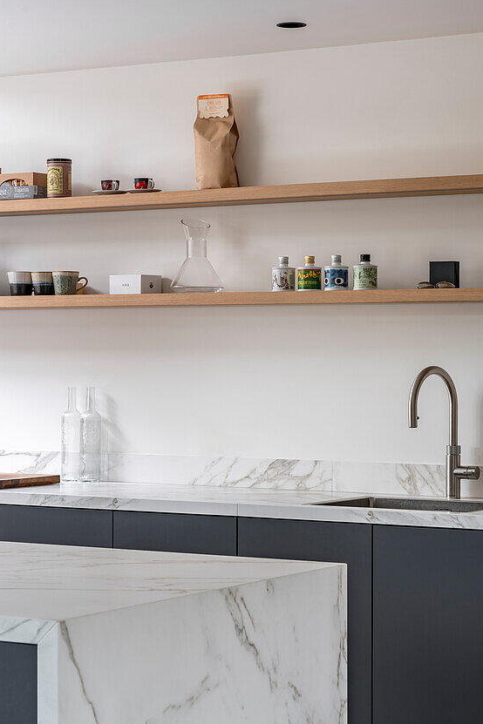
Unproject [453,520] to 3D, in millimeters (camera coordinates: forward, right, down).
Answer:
(3043, 600, 449)

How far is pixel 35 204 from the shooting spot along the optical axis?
4.06 meters

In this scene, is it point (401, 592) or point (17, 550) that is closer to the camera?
point (17, 550)

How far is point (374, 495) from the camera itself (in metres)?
3.66

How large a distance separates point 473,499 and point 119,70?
2086mm

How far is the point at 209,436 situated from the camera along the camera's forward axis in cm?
399

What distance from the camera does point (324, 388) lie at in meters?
3.82

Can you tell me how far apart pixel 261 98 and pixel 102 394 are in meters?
1.27

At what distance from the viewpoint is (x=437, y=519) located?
307 cm

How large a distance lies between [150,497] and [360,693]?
0.90 metres

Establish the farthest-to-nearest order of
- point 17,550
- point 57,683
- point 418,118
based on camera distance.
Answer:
point 418,118
point 17,550
point 57,683

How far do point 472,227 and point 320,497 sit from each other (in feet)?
3.43

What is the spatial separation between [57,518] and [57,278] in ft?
3.13

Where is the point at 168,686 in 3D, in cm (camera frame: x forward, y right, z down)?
(146, -10, 44)

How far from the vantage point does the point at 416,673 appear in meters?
3.09

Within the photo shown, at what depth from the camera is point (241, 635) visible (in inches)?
64.3

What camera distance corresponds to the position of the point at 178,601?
1.51 meters

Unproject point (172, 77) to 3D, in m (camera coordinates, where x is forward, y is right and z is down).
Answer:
(4.05, -0.26, -1.07)

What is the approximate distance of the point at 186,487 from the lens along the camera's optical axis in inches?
154

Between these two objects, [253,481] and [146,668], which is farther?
[253,481]

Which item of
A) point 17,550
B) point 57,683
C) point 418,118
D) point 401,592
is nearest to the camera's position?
point 57,683

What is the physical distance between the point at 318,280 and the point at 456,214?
52 centimetres

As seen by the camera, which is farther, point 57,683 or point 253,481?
point 253,481
